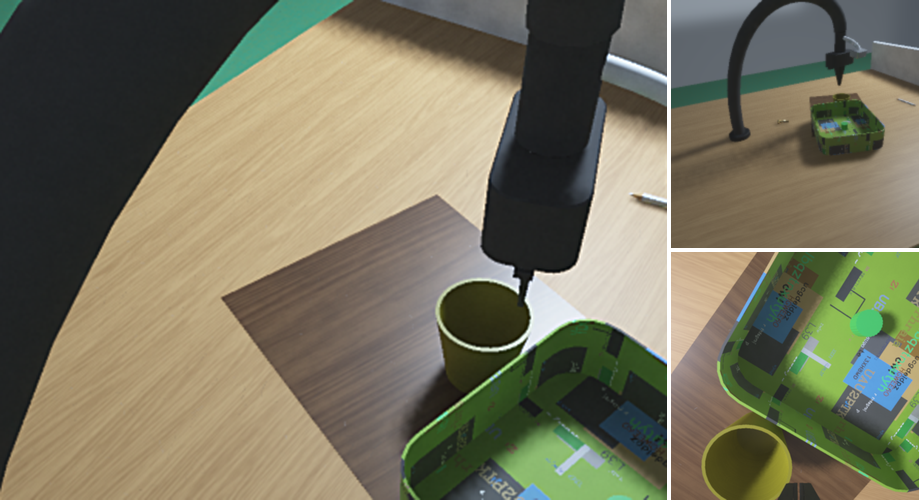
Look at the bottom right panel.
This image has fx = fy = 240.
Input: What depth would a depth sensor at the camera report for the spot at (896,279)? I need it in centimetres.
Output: around 26.0 centimetres
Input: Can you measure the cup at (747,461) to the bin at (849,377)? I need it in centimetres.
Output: around 15.2 centimetres
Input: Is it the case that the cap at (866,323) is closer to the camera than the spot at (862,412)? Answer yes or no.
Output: yes
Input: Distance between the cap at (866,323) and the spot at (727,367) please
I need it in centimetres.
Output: around 14.4 centimetres
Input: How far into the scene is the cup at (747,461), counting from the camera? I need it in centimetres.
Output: around 27.7 centimetres
